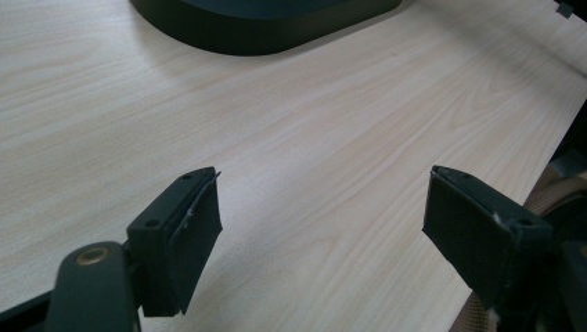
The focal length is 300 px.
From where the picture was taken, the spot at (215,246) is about 14.0cm away.
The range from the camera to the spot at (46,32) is 17.6cm.
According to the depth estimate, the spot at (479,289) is 7.4cm from the camera.
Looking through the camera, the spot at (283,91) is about 20.2cm away.
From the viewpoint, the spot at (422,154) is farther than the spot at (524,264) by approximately 14.2cm.
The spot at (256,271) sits 13.9cm from the camera.
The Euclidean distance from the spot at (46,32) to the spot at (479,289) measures 24.4cm.
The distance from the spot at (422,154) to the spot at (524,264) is 15.0cm.
